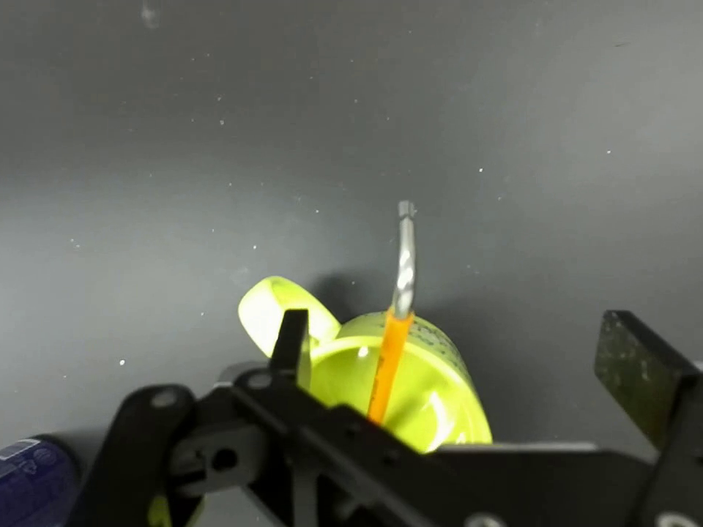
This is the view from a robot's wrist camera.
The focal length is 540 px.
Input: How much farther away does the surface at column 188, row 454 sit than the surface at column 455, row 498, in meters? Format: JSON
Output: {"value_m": 0.030}
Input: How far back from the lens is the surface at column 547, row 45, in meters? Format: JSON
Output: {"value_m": 0.272}
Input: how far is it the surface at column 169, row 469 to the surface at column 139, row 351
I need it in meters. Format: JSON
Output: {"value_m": 0.230}
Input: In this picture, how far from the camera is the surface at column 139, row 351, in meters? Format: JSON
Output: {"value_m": 0.304}
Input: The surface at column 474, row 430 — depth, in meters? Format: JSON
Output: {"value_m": 0.186}
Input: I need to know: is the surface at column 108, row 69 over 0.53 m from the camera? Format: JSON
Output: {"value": false}
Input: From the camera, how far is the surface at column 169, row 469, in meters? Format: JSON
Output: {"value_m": 0.092}
